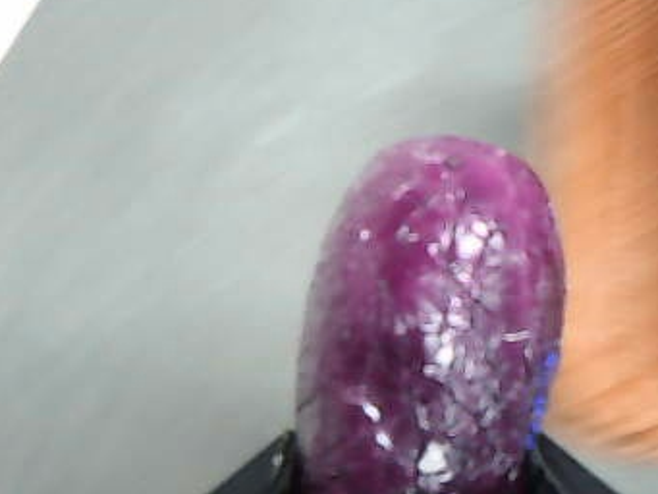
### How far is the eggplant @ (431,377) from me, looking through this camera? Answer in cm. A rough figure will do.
It's about 10 cm away.

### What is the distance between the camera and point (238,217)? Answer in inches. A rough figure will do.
Around 23 in.

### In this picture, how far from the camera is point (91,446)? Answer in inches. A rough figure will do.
The depth is 21 in.

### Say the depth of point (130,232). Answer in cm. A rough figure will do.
60 cm, roughly.

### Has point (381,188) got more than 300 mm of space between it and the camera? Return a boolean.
false

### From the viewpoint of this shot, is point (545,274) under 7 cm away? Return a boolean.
false

